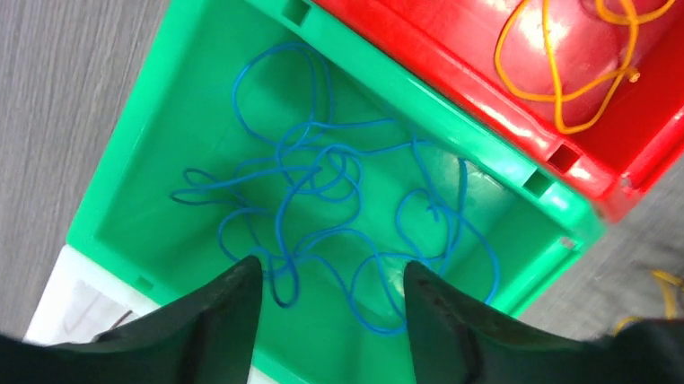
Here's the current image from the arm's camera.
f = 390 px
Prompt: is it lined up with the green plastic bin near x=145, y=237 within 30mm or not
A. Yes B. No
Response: B

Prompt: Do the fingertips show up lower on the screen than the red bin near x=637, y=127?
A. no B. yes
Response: B

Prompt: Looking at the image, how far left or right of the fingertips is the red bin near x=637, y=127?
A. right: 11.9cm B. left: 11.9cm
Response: A

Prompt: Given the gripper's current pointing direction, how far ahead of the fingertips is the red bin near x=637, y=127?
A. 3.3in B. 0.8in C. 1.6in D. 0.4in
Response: C

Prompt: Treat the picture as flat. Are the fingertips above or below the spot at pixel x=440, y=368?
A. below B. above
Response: B

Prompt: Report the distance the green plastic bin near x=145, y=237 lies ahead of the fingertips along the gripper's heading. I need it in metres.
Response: 0.013m.

